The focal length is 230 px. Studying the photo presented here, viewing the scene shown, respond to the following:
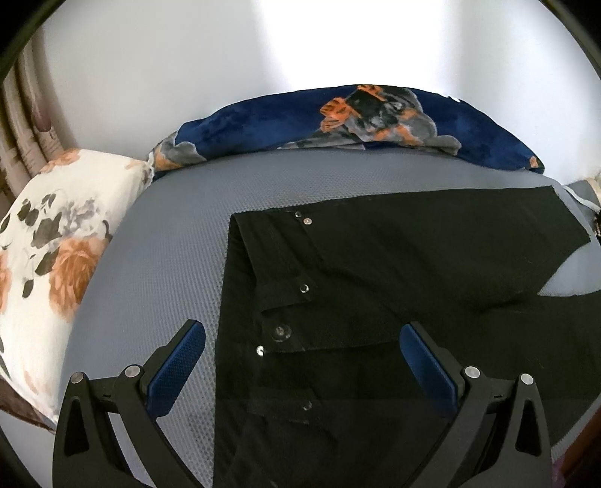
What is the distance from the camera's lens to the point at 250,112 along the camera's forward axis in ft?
1.194

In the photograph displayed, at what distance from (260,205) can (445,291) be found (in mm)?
268

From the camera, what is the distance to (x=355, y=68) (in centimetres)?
34.2

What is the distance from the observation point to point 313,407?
0.150 metres

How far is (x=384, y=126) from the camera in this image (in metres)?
0.355

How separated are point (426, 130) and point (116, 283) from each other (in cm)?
59.1

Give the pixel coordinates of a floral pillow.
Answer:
(49, 256)

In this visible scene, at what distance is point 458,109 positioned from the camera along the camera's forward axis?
31.7 cm

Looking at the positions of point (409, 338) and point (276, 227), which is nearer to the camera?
point (409, 338)

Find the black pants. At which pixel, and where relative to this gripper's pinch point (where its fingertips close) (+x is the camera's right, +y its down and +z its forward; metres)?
[395, 286], offset (0.093, -0.002, 0.082)

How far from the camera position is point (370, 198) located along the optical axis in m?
0.308

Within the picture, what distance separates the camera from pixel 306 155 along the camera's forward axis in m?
0.403

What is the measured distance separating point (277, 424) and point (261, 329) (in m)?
0.088

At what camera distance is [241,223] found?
0.878 ft

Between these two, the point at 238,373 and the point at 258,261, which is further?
the point at 258,261

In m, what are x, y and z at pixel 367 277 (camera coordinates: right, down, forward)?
(0.065, 0.024, 0.222)

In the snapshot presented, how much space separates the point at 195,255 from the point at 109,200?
0.923ft

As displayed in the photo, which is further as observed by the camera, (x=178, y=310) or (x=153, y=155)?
(x=153, y=155)

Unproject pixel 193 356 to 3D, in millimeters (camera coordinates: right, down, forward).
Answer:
(-50, 48, 90)
